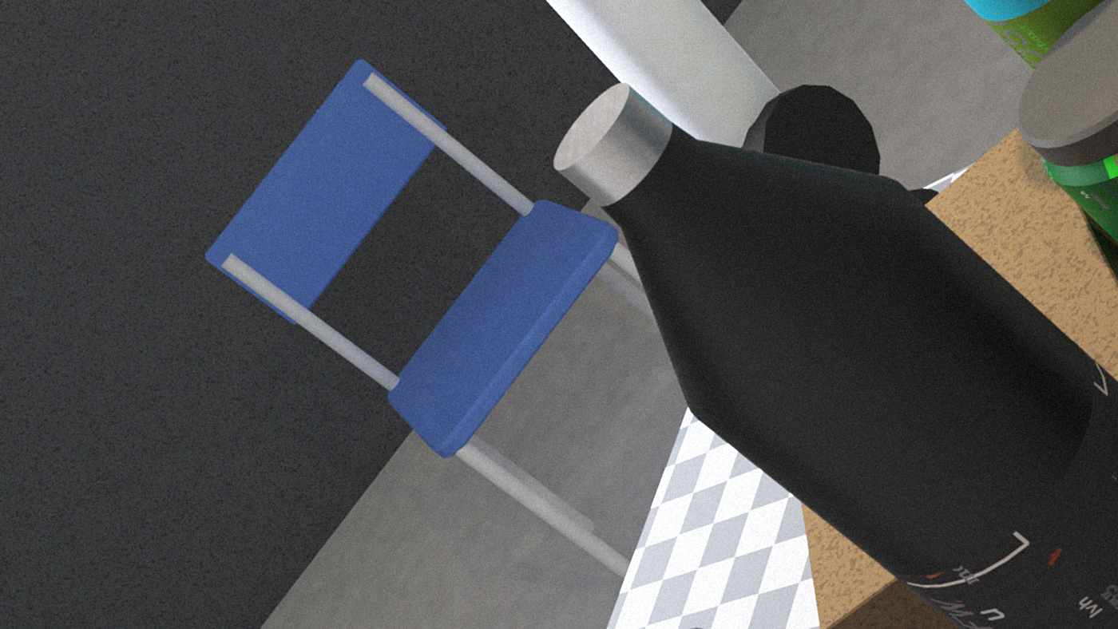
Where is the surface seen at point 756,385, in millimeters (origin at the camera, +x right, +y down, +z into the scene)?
(53, 19, 448)

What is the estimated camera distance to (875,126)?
3157 millimetres

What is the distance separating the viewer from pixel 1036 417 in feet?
1.505

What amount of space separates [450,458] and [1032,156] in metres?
3.164

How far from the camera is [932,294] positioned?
1.463 ft

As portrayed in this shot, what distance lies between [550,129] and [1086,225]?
3511 mm

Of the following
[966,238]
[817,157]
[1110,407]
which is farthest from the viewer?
[817,157]

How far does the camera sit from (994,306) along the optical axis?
0.460m

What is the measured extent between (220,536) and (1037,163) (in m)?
3.550

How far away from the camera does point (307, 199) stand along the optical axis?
2.792 metres

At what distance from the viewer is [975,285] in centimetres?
45.8

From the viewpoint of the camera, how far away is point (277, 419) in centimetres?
404.7

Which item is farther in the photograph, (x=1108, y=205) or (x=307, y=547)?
(x=307, y=547)

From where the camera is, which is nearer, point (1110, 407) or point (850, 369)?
point (850, 369)

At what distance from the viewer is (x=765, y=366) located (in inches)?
17.50

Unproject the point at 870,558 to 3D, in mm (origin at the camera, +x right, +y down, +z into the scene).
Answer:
(116, 91, 625)

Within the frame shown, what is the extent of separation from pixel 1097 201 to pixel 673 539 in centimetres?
40.1
